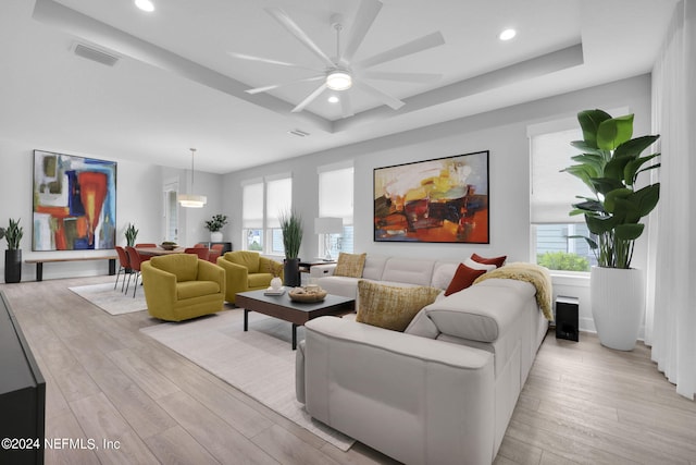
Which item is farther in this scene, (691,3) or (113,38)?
(113,38)

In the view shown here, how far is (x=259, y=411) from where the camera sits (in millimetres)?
2072

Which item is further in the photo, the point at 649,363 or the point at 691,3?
the point at 649,363

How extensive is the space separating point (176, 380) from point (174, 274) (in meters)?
1.90

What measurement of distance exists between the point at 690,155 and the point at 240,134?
551 centimetres

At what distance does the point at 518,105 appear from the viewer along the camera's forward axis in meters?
4.18

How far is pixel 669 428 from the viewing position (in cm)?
192

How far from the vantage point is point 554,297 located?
3869mm

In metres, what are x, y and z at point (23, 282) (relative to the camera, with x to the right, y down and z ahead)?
(-6.79, 1.05, 6.67)

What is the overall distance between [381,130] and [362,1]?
3.26 meters

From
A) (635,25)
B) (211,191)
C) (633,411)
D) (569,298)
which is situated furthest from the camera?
(211,191)

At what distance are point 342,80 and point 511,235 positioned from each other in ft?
9.74

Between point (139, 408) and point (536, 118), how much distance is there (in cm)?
495

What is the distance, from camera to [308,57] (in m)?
3.43

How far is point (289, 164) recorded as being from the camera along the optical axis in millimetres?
7180

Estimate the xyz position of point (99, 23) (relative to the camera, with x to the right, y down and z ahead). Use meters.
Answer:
(-2.26, -1.90, 2.90)

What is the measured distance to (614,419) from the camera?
78.6 inches

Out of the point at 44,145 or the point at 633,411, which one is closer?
the point at 633,411

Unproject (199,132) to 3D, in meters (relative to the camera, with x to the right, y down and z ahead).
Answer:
(-2.53, -1.71, 5.44)

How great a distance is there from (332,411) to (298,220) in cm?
534

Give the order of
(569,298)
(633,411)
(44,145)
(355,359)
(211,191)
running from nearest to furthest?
(355,359) → (633,411) → (569,298) → (44,145) → (211,191)

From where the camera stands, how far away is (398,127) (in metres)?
5.08

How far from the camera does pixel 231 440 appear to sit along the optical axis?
5.84 feet
